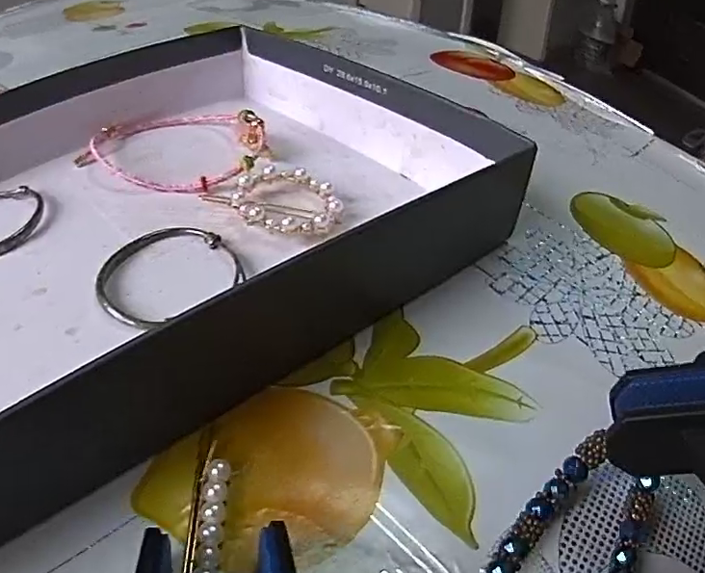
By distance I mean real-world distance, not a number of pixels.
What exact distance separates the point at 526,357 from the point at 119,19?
43.9 cm

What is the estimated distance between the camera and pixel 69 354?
154 millimetres

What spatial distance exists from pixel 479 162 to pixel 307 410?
0.401ft

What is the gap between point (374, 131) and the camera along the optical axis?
0.840 ft

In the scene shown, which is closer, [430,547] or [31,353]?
[430,547]

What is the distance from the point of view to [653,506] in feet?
0.475

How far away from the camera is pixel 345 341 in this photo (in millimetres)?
175

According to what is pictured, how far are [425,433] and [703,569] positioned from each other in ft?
0.300

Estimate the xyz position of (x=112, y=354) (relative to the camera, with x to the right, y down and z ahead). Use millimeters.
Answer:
(-46, 12, 107)

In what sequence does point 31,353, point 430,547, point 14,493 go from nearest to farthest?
1. point 14,493
2. point 430,547
3. point 31,353

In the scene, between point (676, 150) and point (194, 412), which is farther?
point (676, 150)

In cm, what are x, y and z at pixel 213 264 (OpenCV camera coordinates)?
(-4.5, -0.8, 19.1)

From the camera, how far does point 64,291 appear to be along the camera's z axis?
6.85 inches

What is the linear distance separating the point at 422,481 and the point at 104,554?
7.9 cm

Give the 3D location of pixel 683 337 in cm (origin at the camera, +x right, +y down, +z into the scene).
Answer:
(12.9, 1.3, 20.4)

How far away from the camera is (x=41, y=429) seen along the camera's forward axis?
101 mm

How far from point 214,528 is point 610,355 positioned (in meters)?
0.141

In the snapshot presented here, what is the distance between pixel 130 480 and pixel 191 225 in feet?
0.339

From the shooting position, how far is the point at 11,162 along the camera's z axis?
225 mm

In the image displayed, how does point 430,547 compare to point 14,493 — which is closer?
point 14,493

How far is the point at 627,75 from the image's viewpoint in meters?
3.357

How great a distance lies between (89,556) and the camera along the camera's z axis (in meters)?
0.113

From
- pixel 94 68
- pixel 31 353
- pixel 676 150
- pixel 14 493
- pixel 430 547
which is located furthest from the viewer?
pixel 676 150
